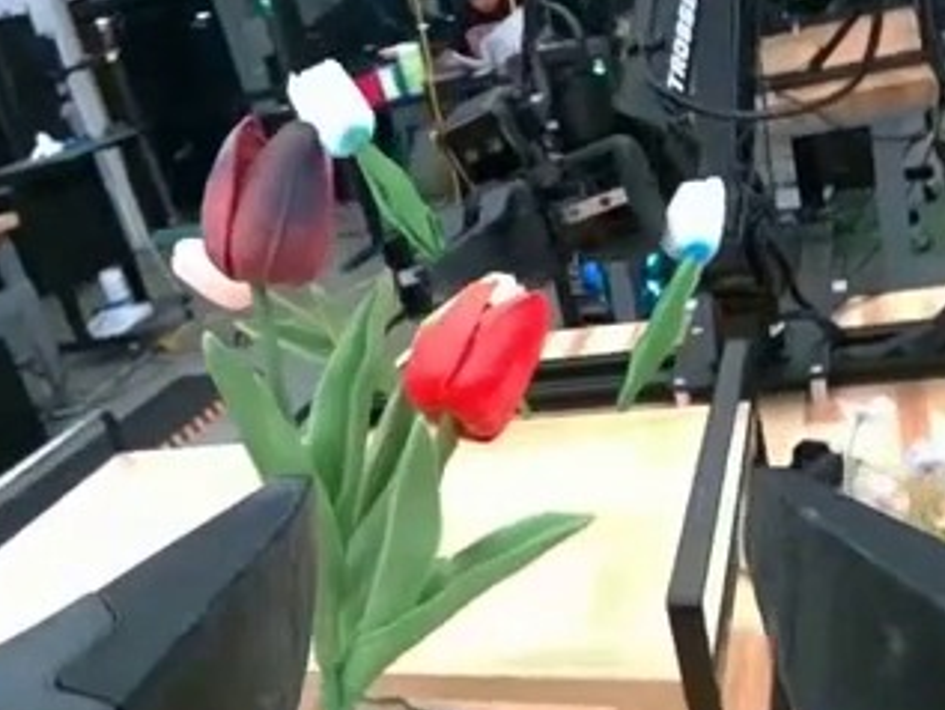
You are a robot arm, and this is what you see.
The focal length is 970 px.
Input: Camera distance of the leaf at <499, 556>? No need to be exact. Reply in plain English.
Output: The leaf at <499, 556> appears at a camera distance of 27 centimeters.
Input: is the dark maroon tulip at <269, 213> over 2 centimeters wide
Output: yes
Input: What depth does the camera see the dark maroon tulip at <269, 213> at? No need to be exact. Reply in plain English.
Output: The scene depth at the dark maroon tulip at <269, 213> is 26 centimeters.
